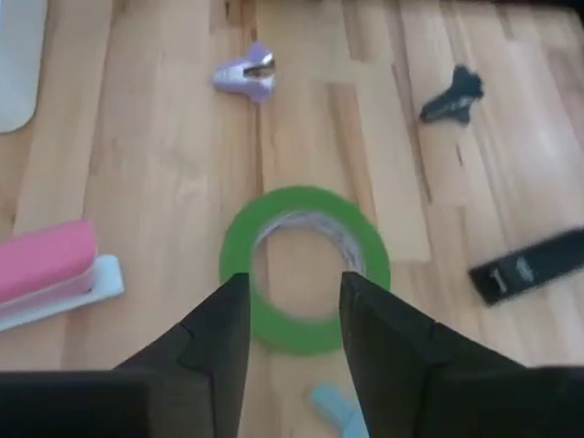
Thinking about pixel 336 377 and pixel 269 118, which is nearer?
pixel 336 377

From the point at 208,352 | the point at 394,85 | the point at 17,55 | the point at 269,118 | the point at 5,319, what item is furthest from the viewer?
the point at 394,85

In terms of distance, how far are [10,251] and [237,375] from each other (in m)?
0.179

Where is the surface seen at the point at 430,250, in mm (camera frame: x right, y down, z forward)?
(112, 25, 332)

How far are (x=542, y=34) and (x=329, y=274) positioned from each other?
1.298ft

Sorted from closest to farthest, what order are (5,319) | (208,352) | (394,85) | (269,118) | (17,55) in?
(208,352) < (5,319) < (17,55) < (269,118) < (394,85)

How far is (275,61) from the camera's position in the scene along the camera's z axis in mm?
378

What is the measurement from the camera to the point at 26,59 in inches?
11.43

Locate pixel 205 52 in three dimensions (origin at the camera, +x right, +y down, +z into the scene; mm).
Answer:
(-82, -156, 365)

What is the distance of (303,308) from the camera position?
291 millimetres

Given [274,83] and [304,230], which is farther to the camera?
[274,83]

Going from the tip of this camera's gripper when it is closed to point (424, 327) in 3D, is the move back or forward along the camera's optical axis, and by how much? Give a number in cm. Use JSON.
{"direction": "back", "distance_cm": 3.6}

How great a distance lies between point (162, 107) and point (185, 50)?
6.9cm

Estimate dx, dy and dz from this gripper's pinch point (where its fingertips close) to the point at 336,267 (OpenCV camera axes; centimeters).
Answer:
(3.2, 1.8, 20.0)

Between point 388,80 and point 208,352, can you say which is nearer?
point 208,352

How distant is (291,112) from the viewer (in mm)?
358

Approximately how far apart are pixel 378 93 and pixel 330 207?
0.154 meters

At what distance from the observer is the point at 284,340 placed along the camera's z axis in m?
0.257

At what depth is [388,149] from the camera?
1.193 feet

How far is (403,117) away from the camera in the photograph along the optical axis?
0.382 m

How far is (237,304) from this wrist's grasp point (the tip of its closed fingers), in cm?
3.0

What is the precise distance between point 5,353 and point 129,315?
0.080m

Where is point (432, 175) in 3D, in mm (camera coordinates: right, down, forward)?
(124, -38, 362)

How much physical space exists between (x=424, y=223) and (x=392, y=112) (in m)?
0.113

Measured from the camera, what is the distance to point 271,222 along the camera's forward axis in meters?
0.291

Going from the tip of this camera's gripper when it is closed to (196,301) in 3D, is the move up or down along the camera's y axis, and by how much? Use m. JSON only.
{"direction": "down", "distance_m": 0.039}

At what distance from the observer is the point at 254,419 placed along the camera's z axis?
0.256 meters
